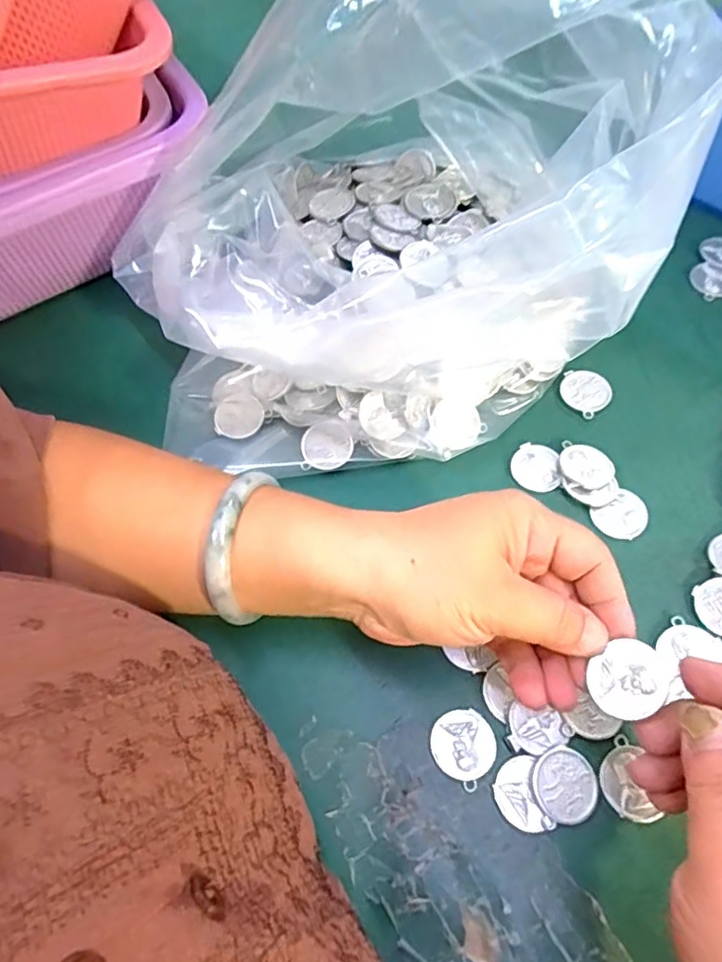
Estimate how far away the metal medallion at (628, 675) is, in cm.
22.8
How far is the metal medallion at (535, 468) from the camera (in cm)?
33.6
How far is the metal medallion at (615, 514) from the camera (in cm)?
32.0
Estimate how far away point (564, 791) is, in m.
0.26
